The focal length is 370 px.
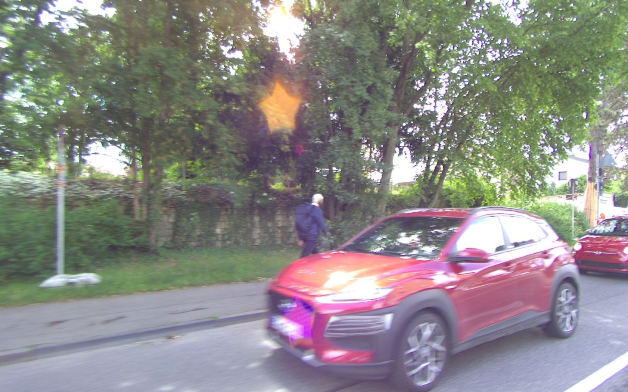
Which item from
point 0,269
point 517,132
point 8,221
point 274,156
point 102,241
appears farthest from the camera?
point 517,132

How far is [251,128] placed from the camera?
38.2 ft

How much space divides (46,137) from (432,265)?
309 inches

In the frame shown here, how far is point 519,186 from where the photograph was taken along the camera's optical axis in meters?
17.2

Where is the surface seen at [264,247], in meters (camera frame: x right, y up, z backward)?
(-1.52, -1.52, -11.16)

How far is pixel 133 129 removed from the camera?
8.31 meters

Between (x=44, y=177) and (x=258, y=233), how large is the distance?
6.04 meters

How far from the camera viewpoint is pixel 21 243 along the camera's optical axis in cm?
624

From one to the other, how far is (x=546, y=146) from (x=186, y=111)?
15.0m

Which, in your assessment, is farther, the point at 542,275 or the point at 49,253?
the point at 49,253

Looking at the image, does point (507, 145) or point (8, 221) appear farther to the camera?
point (507, 145)

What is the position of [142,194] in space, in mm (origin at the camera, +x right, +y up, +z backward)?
(-4305, 44, -9073)

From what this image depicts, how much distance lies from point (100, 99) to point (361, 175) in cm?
646

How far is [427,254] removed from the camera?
11.4ft

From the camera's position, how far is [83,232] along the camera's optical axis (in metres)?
7.47

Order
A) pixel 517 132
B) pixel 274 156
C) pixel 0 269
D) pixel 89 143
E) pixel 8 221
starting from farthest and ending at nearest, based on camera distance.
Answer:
pixel 517 132 > pixel 274 156 > pixel 89 143 > pixel 8 221 > pixel 0 269

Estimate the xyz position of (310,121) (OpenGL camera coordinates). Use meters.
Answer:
(-0.11, 1.96, -10.16)

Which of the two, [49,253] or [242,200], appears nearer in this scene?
[49,253]

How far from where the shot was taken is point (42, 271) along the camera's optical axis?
6.42 meters

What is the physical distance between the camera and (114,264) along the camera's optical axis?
7321 millimetres

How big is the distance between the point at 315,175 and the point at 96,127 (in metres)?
5.16

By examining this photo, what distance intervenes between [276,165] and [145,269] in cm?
545

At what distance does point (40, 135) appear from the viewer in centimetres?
722
